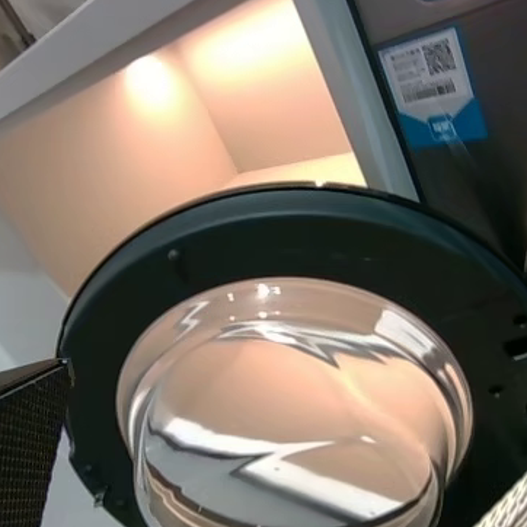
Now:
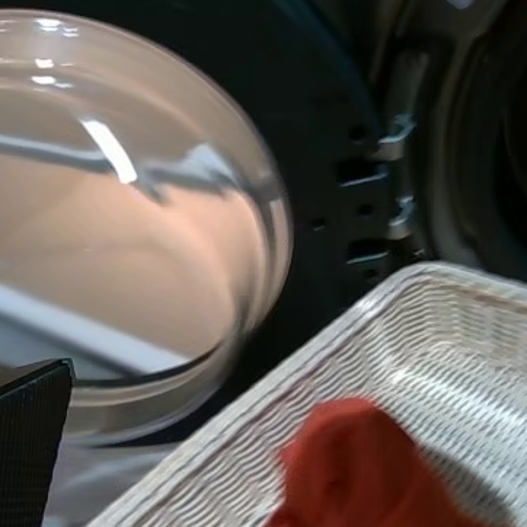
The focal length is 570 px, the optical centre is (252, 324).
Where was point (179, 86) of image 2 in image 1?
[370, 310]
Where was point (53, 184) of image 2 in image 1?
[281, 390]
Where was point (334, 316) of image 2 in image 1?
[525, 469]
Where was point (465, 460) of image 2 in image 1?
out of view
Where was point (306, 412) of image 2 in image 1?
out of view
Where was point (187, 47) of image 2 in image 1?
[373, 283]
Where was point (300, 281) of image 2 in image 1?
[488, 438]
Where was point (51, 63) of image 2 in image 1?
[277, 311]
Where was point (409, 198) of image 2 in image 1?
out of view
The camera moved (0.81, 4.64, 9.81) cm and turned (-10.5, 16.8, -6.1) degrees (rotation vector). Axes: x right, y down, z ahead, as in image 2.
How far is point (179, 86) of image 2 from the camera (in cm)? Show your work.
In image 1: (370, 310)
Lens distortion: small
Without the rotation = (370, 310) rotated by (10.5, -16.8, 6.1) degrees = (208, 208)
Parallax in y = 208 - 86 = 122 px
Pixels from centre = 208 - 324 = -116 px
Depth = (focal length * move down - pixels from centre * move ahead) / parallax = (570 * 4.64 - (-116) * 9.81) / 122 = (2644.8 - (-1137.96)) / 122 = 3782.76 / 122 = 31.0 cm
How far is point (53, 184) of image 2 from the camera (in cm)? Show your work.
In image 1: (281, 390)
Lens distortion: small
Without the rotation = (281, 390) rotated by (10.5, -16.8, 6.1) degrees = (109, 279)
Parallax in y = 279 - 184 = 95 px
Pixels from centre = 279 - 324 = -45 px
Depth = (focal length * move down - pixels from centre * move ahead) / parallax = (570 * 4.64 - (-45) * 9.81) / 95 = (2644.8 - (-441.45)) / 95 = 3086.25 / 95 = 32.5 cm
